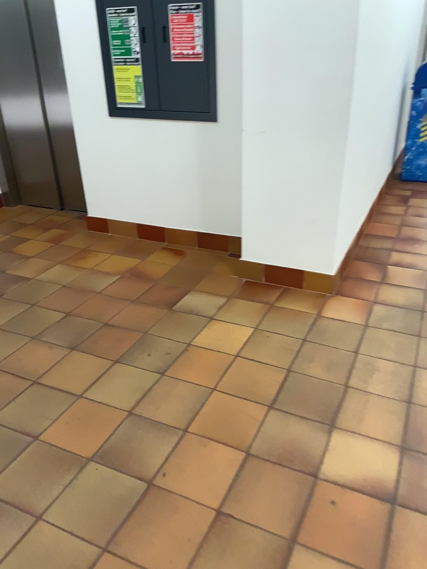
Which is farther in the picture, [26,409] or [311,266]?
[311,266]

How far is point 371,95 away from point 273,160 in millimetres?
635

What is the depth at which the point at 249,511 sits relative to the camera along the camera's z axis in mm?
1479

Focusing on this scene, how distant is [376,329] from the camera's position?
2355mm

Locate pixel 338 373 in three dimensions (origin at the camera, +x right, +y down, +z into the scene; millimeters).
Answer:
(546, 414, 2057)

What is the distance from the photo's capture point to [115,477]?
160 centimetres

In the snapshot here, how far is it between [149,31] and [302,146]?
4.06ft

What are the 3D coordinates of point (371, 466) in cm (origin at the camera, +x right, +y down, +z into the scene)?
(54, 65, 162)

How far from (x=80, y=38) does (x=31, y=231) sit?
1.48 meters

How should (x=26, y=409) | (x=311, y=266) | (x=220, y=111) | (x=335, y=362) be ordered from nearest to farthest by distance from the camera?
(x=26, y=409) → (x=335, y=362) → (x=311, y=266) → (x=220, y=111)

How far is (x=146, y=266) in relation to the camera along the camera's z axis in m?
3.06

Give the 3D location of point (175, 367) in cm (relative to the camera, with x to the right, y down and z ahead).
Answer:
(-17, 40, 212)

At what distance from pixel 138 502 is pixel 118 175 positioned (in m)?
2.42

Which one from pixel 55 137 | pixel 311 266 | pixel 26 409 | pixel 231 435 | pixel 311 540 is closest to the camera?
pixel 311 540

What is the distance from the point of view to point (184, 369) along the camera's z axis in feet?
6.90

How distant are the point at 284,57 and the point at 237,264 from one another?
4.07 ft

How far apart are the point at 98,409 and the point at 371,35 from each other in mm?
2168

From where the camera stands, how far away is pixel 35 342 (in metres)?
2.32

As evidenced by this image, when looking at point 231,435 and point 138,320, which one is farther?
point 138,320

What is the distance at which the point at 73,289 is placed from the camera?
282 cm

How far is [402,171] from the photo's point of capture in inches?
179

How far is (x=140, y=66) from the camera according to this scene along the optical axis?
2941 millimetres

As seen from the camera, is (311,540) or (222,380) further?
(222,380)
